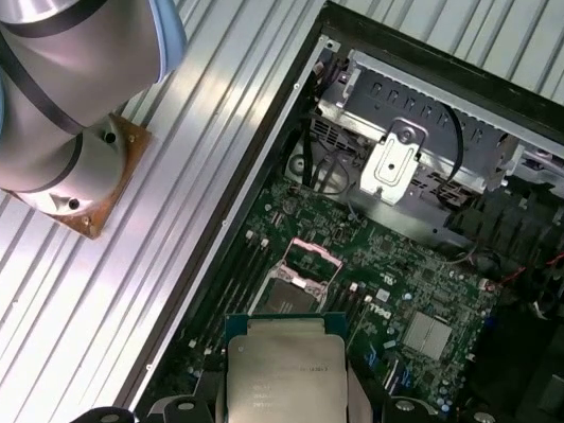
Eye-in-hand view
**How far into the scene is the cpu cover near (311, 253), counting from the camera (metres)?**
0.508

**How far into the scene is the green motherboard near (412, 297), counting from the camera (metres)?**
0.500

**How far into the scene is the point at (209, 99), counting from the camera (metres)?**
0.557

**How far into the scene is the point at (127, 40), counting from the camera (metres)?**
0.333

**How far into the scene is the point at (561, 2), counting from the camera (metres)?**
0.568

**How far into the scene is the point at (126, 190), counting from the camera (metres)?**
0.541

